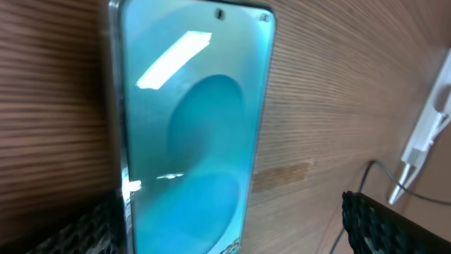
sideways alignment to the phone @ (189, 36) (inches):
left: 0.6
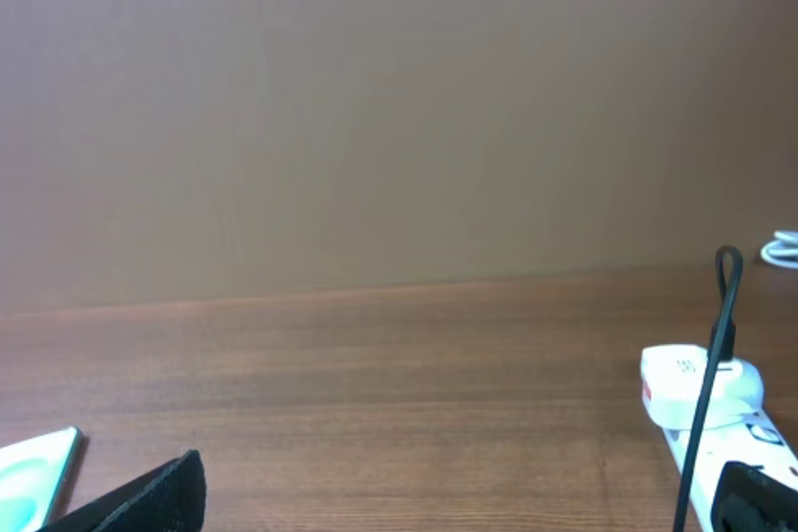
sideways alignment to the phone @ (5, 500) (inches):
left: 12.5
